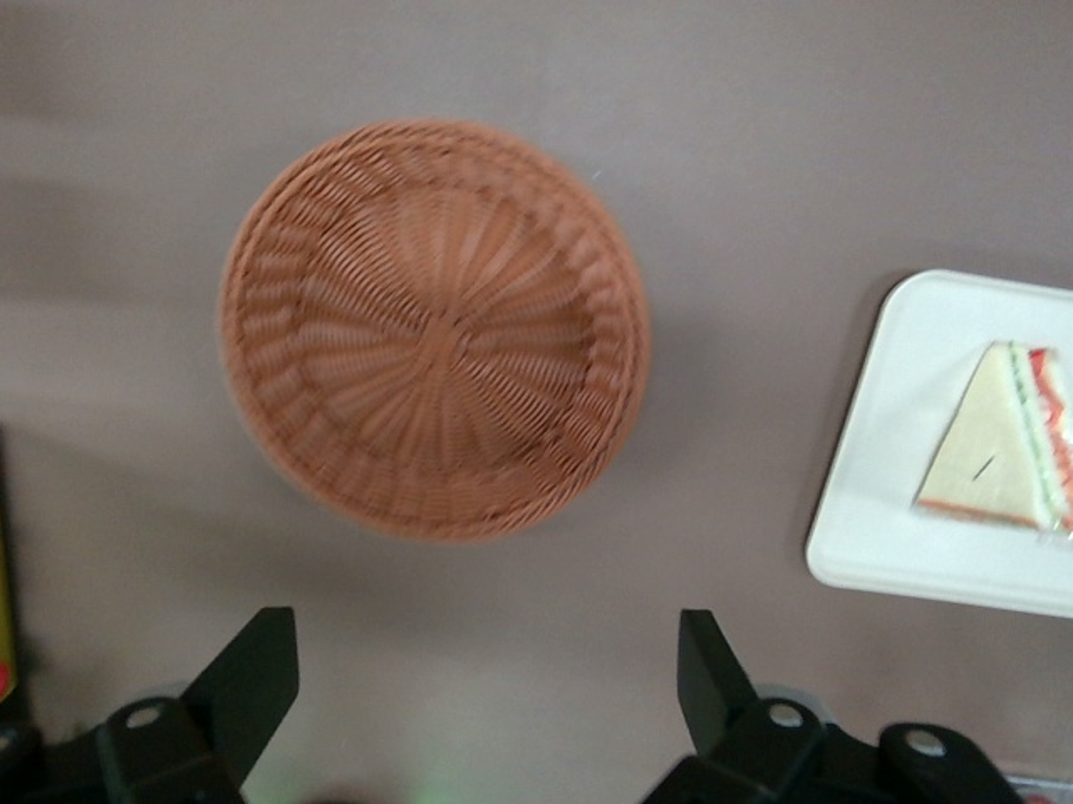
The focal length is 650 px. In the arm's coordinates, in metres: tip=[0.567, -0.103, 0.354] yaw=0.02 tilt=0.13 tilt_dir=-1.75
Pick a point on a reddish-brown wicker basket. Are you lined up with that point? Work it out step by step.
Reddish-brown wicker basket: at (433, 327)
Where the gripper would land: (532, 351)
Error right in the picture ≈ -0.074 m
Error up in the picture ≈ 0.018 m
Picture right, in the arm's axes = (cos(yaw), sin(yaw)) = (cos(0.02), sin(0.02)) = (1.000, 0.020)
Picture up, in the arm's axes = (-sin(yaw), cos(yaw)) = (-0.020, 1.000)
Move = error right × picture right + error up × picture up = -0.074 × (1.000, 0.020) + 0.018 × (-0.020, 1.000) = (-0.074, 0.017) m
Target = tip + move = (0.567, -0.103) + (-0.074, 0.017) = (0.493, -0.086) m
Distance to move = √((-0.074)² + 0.017²) = 0.076 m
Lined up (within 0.02 m)? 0.076 ≥ 0.02, so no
